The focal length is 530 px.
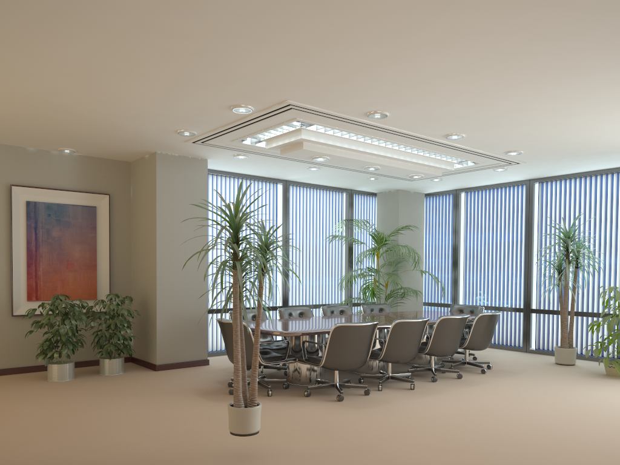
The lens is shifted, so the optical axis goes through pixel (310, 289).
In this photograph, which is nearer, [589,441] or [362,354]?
[589,441]

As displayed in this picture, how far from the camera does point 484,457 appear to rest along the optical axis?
13.3 feet

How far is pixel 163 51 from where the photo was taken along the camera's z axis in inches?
158

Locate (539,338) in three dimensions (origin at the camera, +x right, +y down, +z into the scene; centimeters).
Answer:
(405, 86, 940)

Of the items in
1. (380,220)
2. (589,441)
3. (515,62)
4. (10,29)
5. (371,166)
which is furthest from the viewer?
(380,220)

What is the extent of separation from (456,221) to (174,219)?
5.65 meters

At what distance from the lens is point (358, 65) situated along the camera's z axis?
4.25 meters

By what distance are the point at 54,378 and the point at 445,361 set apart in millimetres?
5347

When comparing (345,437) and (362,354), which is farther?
(362,354)

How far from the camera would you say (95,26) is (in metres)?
3.59

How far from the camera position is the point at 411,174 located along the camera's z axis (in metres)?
7.90

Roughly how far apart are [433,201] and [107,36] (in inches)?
330

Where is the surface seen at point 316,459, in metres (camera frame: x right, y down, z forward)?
(0.05, 1.27, 3.99)

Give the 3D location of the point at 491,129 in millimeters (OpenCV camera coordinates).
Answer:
(2070, -1827, 6095)

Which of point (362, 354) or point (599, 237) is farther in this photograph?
point (599, 237)

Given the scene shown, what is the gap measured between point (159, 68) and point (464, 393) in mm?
4638

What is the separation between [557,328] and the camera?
9.15 m

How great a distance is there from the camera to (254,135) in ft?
21.5

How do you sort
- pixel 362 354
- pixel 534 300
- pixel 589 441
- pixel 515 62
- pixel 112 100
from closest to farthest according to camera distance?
pixel 515 62 → pixel 589 441 → pixel 112 100 → pixel 362 354 → pixel 534 300

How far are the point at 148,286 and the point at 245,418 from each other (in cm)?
428

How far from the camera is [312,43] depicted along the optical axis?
3.84 m

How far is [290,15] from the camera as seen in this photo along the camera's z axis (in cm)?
342

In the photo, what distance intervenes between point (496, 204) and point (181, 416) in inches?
286
